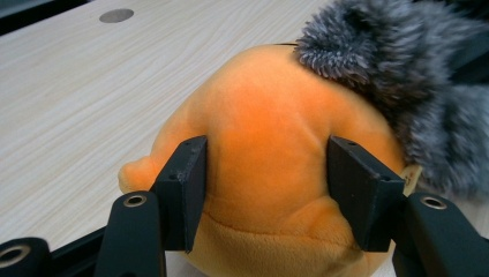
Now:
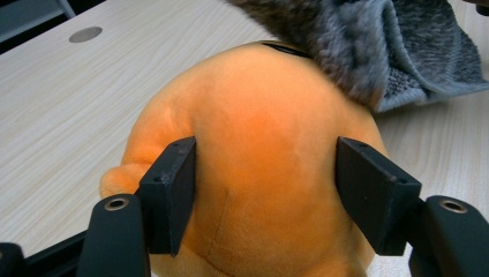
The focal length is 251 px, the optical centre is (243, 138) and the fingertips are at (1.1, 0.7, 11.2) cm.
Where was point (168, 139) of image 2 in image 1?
[259, 125]
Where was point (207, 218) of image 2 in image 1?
[289, 225]
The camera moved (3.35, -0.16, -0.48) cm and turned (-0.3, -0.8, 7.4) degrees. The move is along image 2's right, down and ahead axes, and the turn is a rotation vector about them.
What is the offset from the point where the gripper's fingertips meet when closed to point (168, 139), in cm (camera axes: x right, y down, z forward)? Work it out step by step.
In image 1: (259, 125)
Lens distortion: small
Corrected for the turn = (259, 125) rotated by (0.3, 0.8, -7.4) degrees = (261, 121)
Parallax in x = 261 - 168 = 93 px
Pixels from centre = 261 - 243 = 18 px
Depth = (focal length * move right - pixels from centre * move ahead) / parallax = (251 * 3.35 - 18 * (-0.48)) / 93 = (840.85 - (-8.64)) / 93 = 849.49 / 93 = 9.1 cm
Right of the camera = (x - centre x) * depth / focal length = (168 - 243) * 9.1 / 251 = -2.7 cm
Down from the camera = (y - centre y) * depth / focal length = (139 - 138) * 9.1 / 251 = 0.0 cm
From the fingertips = (right, down, depth) - fingertips = (-2.7, 0.0, 9.1) - (1.1, 0.7, 11.2) = (-3.8, -0.7, -2.1) cm
Would the fingertips close on that exact spot? maybe
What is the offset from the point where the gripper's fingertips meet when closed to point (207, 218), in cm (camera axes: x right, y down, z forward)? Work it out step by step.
In image 1: (289, 225)
Lens distortion: small
Corrected for the turn = (289, 225) rotated by (0.3, 0.8, -7.4) degrees = (303, 217)
Parallax in x = 303 - 207 = 96 px
Pixels from centre = 303 - 243 = 60 px
Depth = (focal length * move right - pixels from centre * move ahead) / parallax = (251 * 3.35 - 60 * (-0.48)) / 96 = (840.85 - (-28.8)) / 96 = 869.65 / 96 = 9.1 cm
Right of the camera = (x - centre x) * depth / focal length = (207 - 243) * 9.1 / 251 = -1.3 cm
Down from the camera = (y - centre y) * depth / focal length = (218 - 138) * 9.1 / 251 = 2.9 cm
From the fingertips = (right, down, depth) - fingertips = (-1.3, 2.9, 9.1) - (1.1, 0.7, 11.2) = (-2.4, 2.2, -2.1) cm
Would the fingertips close on that exact spot? maybe
